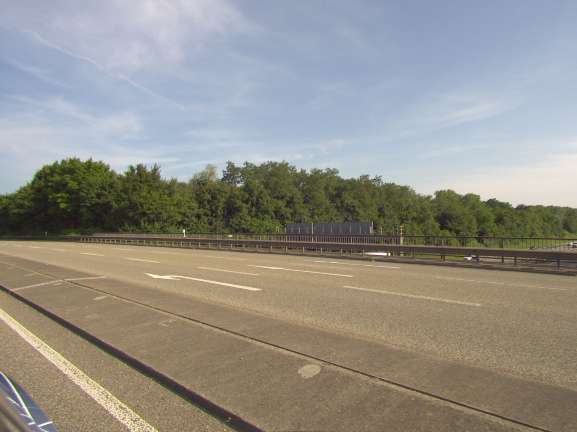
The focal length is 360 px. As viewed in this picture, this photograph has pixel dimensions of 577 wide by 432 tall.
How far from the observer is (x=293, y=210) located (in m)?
63.4

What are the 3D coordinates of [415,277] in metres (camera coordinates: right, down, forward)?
(3.73, 1.75, 10.40)

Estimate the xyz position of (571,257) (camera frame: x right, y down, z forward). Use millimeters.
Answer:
(9513, 1370, 11773)

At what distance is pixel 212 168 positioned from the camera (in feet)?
215

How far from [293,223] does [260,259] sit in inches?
1782

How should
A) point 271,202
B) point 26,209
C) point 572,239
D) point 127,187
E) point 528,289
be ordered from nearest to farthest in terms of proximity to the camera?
point 528,289, point 572,239, point 127,187, point 271,202, point 26,209

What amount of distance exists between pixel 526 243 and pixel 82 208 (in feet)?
197

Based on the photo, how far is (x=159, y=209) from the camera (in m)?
45.5

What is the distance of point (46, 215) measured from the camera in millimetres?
59686

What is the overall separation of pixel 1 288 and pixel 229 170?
52.8 m

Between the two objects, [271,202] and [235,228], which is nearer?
[235,228]

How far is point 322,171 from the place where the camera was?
2597 inches

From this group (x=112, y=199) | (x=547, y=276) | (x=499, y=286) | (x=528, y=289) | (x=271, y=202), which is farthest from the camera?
(x=271, y=202)

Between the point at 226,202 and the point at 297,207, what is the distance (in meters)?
12.8

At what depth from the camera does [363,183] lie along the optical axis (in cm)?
7644

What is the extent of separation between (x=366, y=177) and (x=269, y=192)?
25.4m

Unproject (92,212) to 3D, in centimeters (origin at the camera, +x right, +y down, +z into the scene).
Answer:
(-2842, -55, 5337)

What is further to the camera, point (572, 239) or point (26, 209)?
point (26, 209)

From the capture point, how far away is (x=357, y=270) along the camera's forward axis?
1285cm

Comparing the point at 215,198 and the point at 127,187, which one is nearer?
the point at 127,187

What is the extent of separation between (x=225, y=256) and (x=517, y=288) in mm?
15312

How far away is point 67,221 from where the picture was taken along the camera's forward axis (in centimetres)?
6145

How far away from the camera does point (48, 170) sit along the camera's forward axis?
58.5 meters
